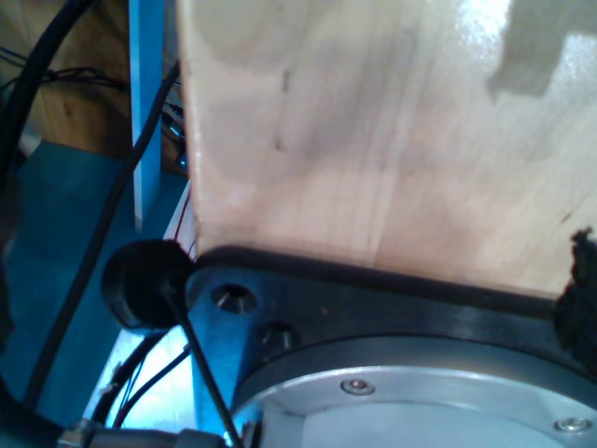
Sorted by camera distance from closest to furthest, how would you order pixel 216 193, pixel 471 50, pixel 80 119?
pixel 471 50 → pixel 216 193 → pixel 80 119

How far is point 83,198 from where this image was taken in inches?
54.74

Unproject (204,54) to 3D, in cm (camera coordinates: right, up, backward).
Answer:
(-1.7, 3.2, -10.4)

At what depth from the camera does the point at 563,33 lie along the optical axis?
0.302ft

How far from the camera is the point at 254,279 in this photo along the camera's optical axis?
0.448ft

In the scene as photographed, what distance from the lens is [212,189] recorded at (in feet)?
0.416

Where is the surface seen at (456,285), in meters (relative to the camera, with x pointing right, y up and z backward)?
(0.038, -0.014, -0.136)

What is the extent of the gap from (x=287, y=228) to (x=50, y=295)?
1.198 meters

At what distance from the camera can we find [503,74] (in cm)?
9.8

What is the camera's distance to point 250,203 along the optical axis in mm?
128

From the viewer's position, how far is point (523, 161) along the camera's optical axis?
11.0 centimetres

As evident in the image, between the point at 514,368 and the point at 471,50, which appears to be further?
the point at 514,368

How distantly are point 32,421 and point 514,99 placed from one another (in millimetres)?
155

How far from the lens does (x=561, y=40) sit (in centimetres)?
9.3

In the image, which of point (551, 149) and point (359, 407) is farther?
point (359, 407)

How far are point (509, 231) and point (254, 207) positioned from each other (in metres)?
0.056

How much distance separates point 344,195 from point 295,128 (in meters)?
0.019

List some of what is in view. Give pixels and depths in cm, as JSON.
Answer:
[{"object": "black mounting plate", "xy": [373, 318], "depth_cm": 13.9}]
